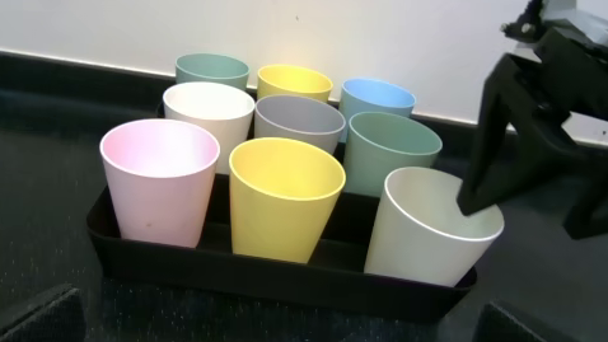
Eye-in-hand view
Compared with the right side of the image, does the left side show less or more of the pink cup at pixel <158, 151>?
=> more
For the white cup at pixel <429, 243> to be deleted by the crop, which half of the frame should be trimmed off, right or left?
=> right
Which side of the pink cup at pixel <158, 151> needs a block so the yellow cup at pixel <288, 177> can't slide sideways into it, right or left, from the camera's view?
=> right
